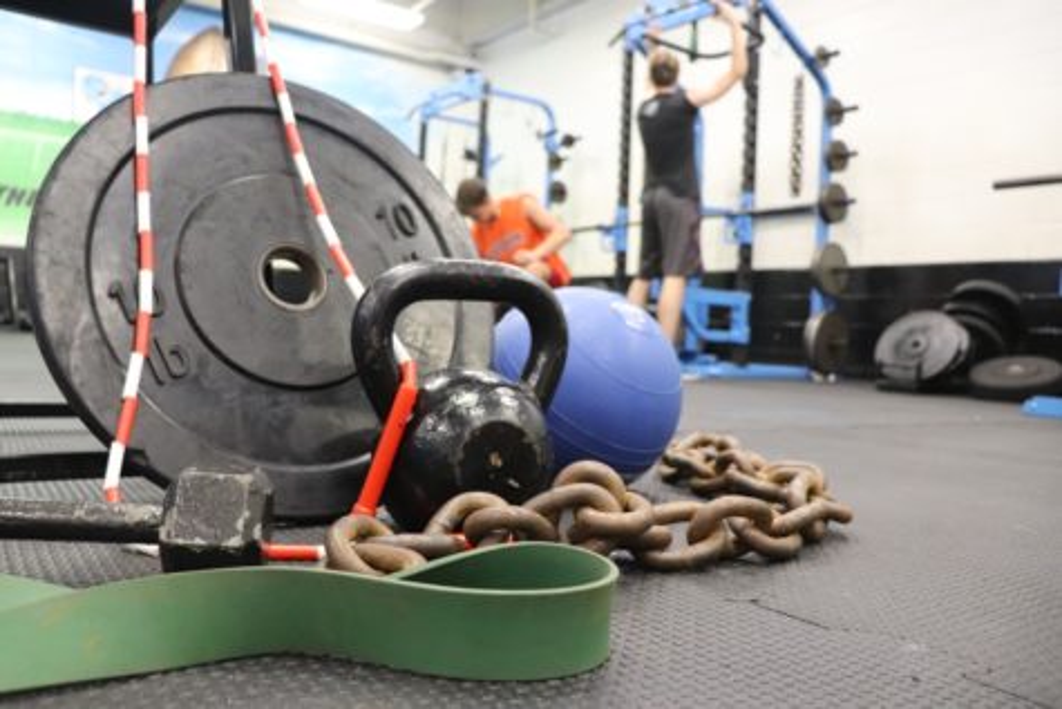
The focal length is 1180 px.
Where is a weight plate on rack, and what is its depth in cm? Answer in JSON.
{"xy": [240, 285], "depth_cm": 109.3}
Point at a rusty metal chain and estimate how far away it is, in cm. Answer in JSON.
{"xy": [624, 515], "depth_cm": 94.3}
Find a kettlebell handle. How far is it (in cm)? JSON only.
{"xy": [454, 287], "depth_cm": 100.5}
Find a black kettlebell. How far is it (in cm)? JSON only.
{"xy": [463, 399], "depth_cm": 99.7}
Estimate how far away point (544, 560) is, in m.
0.835
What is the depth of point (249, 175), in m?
1.138
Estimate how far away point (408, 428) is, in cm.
101.1
